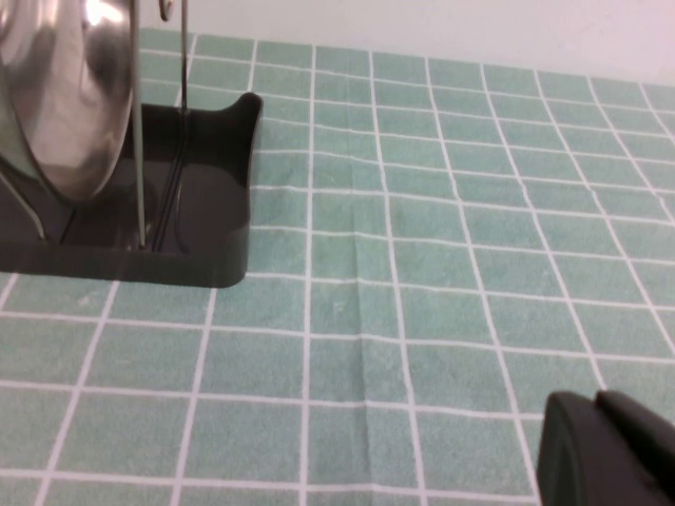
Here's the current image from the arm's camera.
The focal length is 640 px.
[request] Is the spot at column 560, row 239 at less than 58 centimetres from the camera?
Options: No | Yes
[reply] Yes
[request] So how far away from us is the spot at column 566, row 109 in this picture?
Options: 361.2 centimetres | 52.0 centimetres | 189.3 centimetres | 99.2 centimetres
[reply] 52.0 centimetres
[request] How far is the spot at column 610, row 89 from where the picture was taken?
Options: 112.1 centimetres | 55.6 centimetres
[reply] 55.6 centimetres
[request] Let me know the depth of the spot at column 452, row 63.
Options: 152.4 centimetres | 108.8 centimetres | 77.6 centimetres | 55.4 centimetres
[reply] 55.4 centimetres
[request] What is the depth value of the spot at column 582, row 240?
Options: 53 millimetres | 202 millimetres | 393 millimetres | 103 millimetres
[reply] 393 millimetres
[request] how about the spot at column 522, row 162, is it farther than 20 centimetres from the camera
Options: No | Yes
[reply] Yes
